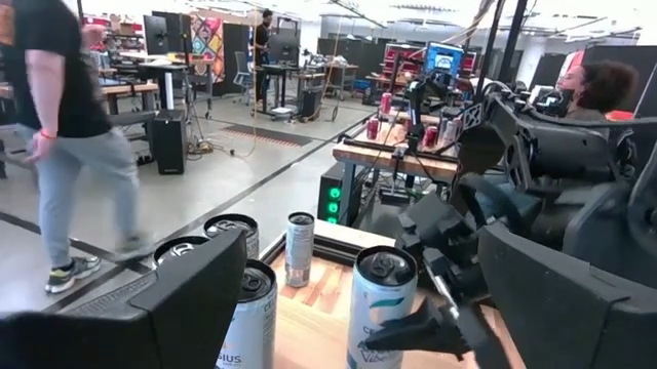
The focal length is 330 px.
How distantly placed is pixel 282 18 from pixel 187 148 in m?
2.847

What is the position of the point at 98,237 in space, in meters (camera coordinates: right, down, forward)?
(-1.629, 0.352, 2.307)

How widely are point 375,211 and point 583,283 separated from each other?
277.5cm

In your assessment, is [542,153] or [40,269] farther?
[40,269]

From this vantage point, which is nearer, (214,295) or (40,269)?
(214,295)

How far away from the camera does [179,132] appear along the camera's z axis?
343.7 centimetres

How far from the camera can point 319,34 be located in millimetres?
5541

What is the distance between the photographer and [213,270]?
8.1 cm

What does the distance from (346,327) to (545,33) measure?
19.391 ft

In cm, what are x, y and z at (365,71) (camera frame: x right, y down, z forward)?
(61.0, -200.0, 571.7)

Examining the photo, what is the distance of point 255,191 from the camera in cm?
329.8

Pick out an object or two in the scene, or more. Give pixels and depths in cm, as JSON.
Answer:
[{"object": "can", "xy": [379, 297], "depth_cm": 29.2}]

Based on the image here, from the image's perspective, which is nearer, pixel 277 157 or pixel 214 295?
pixel 214 295

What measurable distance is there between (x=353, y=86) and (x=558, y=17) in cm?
315.6

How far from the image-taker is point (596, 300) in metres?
0.063

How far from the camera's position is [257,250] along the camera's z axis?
35.1cm

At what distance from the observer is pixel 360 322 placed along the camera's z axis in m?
0.313

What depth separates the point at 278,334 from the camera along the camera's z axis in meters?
0.417
